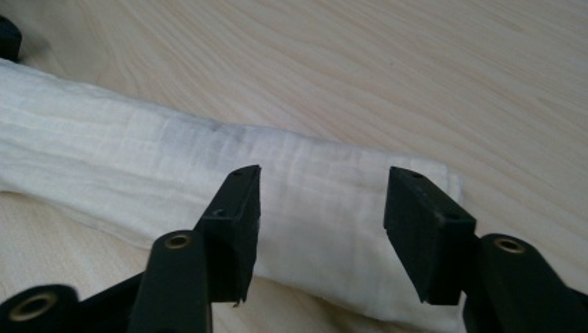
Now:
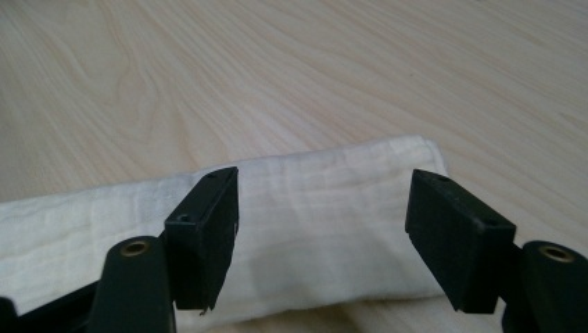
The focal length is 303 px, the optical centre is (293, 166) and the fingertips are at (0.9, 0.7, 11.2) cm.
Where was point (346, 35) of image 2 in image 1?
[326, 26]
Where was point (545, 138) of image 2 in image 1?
[523, 122]
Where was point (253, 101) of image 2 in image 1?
[233, 94]
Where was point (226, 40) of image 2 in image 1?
[207, 35]
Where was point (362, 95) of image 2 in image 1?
[342, 85]
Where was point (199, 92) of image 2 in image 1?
[179, 86]
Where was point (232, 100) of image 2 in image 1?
[212, 93]
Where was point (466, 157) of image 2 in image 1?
[446, 143]
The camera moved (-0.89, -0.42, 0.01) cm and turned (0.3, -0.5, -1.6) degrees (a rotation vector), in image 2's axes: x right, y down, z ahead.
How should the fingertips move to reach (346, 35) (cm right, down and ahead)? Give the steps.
Same point in image 1: (326, 26)
Lens distortion: small, but the shift is too small to rely on once the turn is undone
Estimated depth: about 21.5 cm
Right of the camera = (x - centre x) * depth / focal length = (346 - 293) * 21.5 / 303 = 3.8 cm
Down from the camera = (y - centre y) * depth / focal length = (35 - 166) * 21.5 / 303 = -9.3 cm
From the fingertips = (right, down, depth) - fingertips = (3.8, -9.3, 21.5) - (0.9, 0.7, 11.2) = (2.9, -10.0, 10.3) cm
Between the fingers? no
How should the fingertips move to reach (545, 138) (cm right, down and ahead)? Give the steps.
Same point in image 1: (523, 122)
Lens distortion: small
Corrected for the turn = (523, 122) rotated by (-0.3, 0.5, 1.6) degrees = (528, 130)
Parallax in x = 528 - 545 = -17 px
Pixels from centre = 528 - 293 = 235 px
Depth = (focal length * move right - pixels from centre * move ahead) / parallax = (303 * (-0.89) - 235 * 0.01) / (-17) = (-269.67 - 2.35) / (-17) = -272.02 / (-17) = 16.0 cm
Right of the camera: about 13.5 cm
Down from the camera: about -1.5 cm
From the fingertips = (right, down, depth) - fingertips = (13.5, -1.5, 16.0) - (0.9, 0.7, 11.2) = (12.6, -2.2, 4.8) cm
Between the fingers? no
